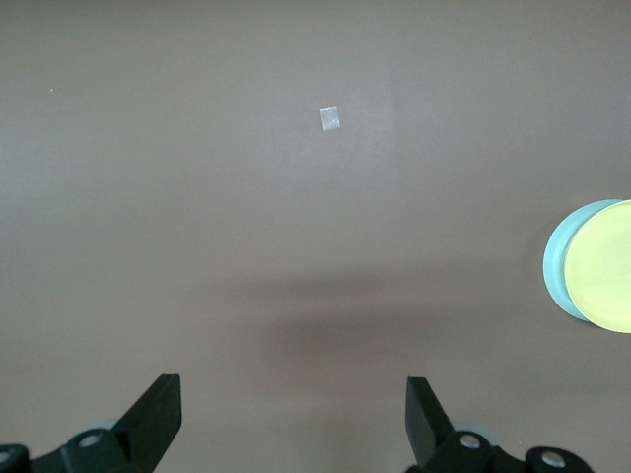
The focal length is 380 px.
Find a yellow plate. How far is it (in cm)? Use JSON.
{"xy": [598, 250], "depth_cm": 48.6}
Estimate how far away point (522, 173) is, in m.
0.535
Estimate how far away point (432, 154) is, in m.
0.538
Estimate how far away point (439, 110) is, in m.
0.532
